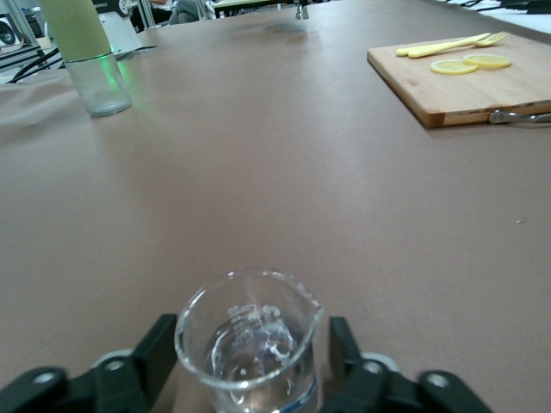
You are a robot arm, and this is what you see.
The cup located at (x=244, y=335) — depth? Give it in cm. 15.3
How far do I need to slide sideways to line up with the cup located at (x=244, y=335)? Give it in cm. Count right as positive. -0.5
